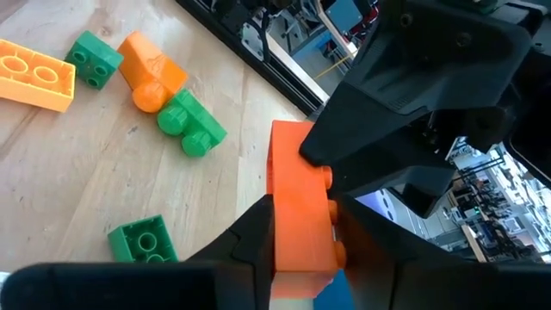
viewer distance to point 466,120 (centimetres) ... 14.2
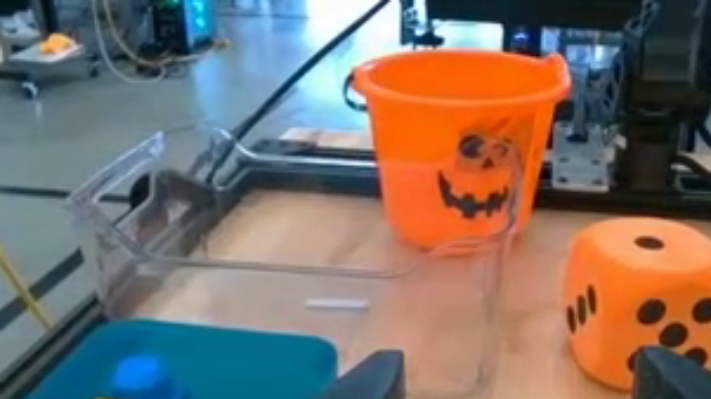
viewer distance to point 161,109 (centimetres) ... 406.9
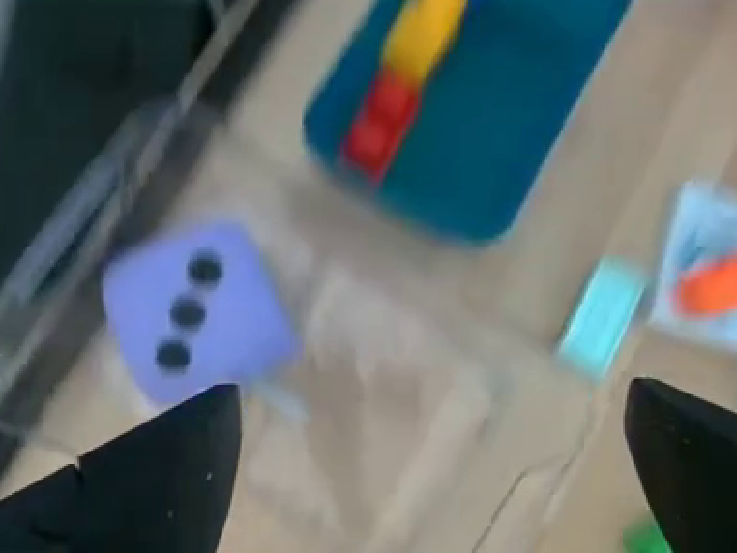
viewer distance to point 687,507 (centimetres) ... 8.7
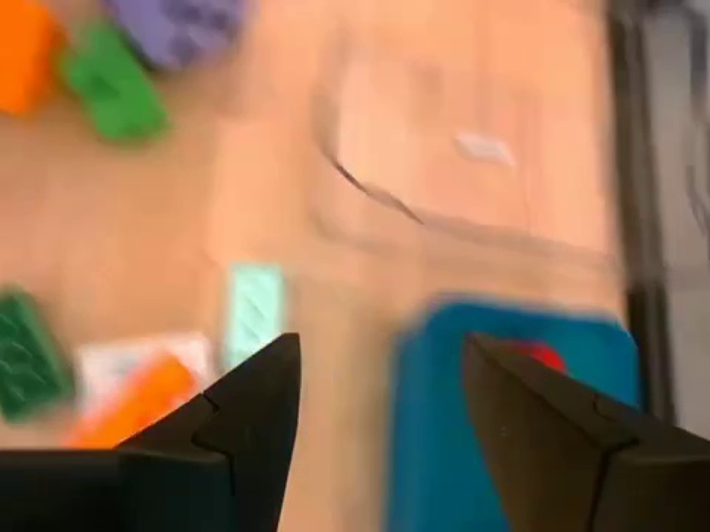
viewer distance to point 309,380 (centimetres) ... 28.5
